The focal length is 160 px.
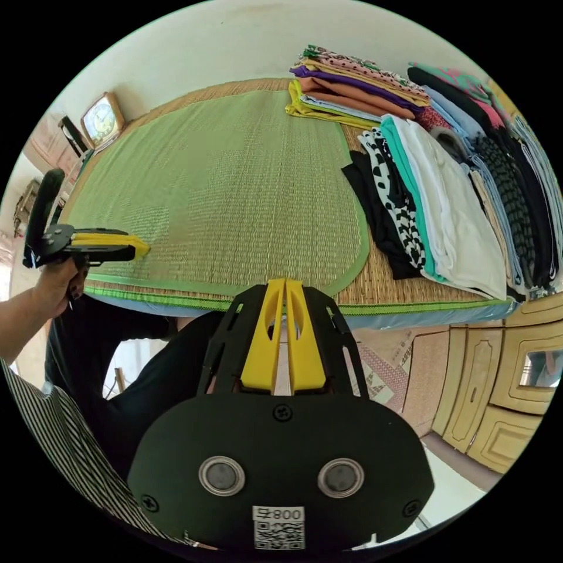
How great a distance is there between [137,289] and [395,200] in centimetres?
47.6

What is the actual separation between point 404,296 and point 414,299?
2.1 centimetres

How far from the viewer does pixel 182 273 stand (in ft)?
0.761

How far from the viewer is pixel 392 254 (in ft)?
0.737

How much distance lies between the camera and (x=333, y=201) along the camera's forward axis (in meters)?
0.253

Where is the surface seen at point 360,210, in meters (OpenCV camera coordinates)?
(0.130, -0.129, 0.248)

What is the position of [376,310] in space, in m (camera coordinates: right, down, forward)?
(0.136, 0.037, 0.220)

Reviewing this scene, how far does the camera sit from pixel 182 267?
234 millimetres

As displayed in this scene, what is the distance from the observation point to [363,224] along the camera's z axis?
24.3 cm

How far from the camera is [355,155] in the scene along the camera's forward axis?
268 mm

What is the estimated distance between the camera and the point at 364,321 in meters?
0.235

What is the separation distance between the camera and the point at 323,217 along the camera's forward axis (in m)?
0.247

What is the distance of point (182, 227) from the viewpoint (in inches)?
9.77

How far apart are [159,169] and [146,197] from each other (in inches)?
3.72

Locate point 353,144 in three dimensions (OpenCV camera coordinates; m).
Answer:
(0.163, -0.333, 0.285)

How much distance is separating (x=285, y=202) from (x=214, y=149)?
247 mm

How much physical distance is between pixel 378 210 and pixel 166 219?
0.385 meters
